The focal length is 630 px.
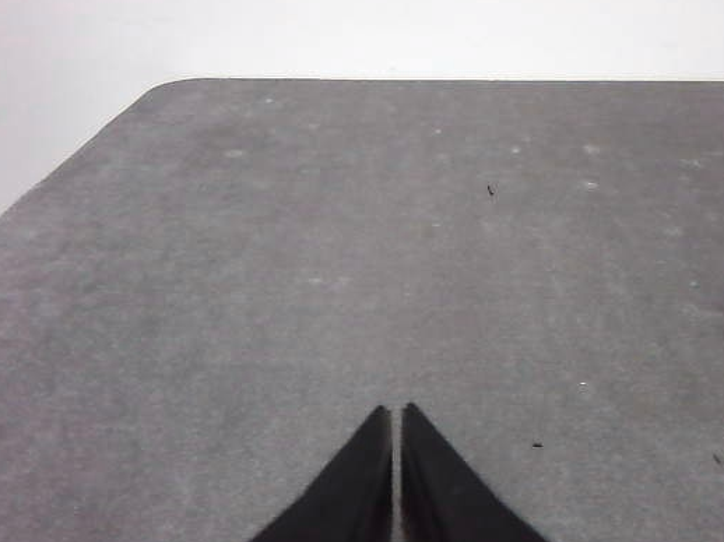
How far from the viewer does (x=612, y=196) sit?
0.452 meters

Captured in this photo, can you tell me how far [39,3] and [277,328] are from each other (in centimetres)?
53.9

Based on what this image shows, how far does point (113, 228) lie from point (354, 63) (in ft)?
1.169

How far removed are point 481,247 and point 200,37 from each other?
0.444 meters

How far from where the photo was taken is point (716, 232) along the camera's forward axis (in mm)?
405

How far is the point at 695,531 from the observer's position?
227 mm

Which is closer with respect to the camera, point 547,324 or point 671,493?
point 671,493

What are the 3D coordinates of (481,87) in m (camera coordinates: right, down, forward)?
(0.127, -0.196, 0.671)

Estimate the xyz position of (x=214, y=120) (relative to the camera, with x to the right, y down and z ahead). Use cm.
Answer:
(-13.7, -14.1, 60.4)

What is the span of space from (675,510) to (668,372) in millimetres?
81

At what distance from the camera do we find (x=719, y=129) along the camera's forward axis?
555 mm

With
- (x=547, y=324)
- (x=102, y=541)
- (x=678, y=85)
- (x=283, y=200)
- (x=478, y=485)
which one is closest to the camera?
(x=478, y=485)

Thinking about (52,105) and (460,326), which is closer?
(460,326)

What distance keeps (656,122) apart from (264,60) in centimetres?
40.3

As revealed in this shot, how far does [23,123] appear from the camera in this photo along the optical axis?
29.27 inches

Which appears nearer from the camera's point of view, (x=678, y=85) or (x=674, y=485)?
(x=674, y=485)

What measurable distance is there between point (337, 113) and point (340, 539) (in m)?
0.568

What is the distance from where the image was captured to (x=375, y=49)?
0.678m

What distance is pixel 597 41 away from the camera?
65.5 cm

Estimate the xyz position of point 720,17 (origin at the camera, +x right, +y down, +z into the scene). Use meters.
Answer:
(0.366, -0.260, 0.633)

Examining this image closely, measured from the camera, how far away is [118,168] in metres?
0.516

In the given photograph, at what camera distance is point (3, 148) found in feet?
2.492

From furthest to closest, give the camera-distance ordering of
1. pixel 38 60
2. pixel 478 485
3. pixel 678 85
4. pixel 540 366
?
pixel 38 60
pixel 678 85
pixel 540 366
pixel 478 485
